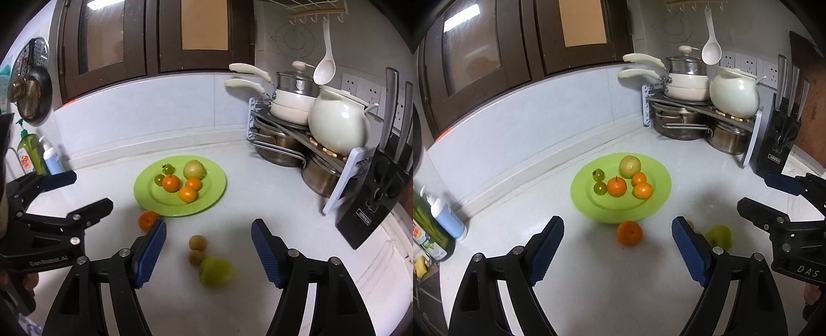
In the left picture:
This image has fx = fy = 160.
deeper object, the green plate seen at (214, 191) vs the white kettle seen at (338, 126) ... the green plate
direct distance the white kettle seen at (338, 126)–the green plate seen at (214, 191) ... 29.0 centimeters
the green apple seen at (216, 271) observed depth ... 17.7 centimeters
